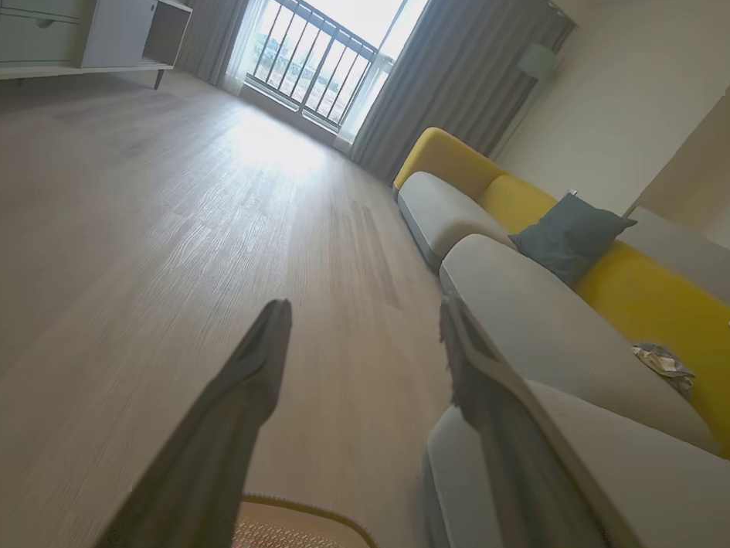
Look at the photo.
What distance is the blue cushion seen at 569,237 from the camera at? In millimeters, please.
about 1773 mm
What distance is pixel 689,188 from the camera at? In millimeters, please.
about 2071 mm
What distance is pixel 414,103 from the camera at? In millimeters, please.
about 3329 mm
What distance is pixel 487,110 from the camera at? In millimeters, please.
about 3469 mm
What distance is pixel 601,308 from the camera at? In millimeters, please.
about 1601 mm
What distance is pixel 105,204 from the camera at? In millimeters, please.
about 1060 mm
